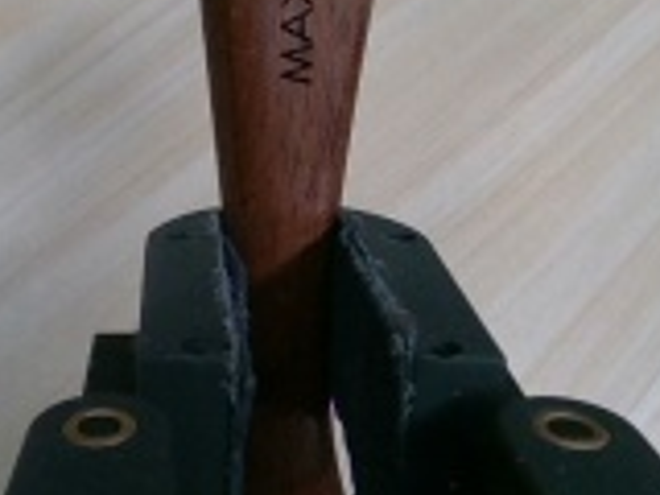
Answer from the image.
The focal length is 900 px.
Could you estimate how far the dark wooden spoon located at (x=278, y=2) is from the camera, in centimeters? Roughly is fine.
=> From the viewpoint of this photo, the dark wooden spoon located at (x=278, y=2) is 9 cm away.
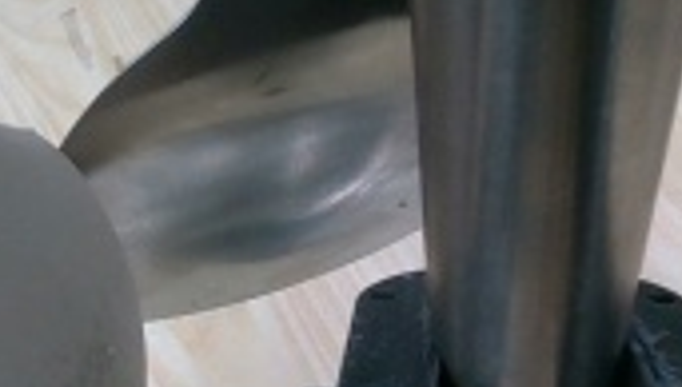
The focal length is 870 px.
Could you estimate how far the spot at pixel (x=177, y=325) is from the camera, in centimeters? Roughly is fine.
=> From the viewpoint of this photo, the spot at pixel (x=177, y=325) is 27 cm away.
